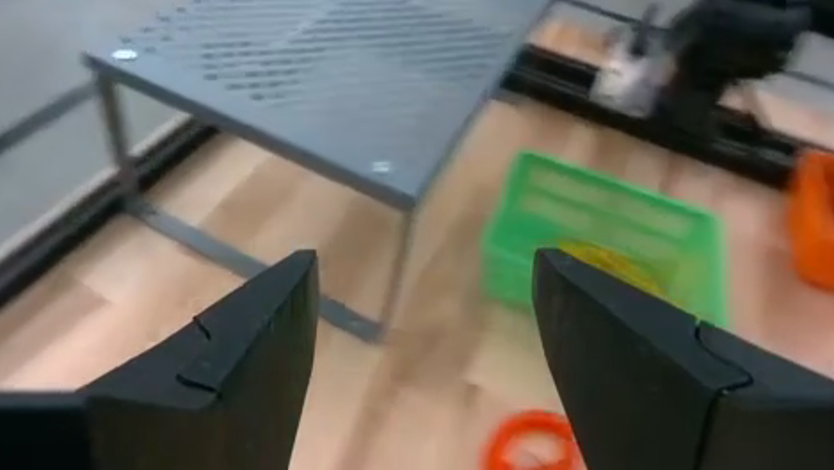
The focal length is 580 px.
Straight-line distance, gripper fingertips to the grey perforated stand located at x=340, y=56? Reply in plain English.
About 26.1 cm straight-line.
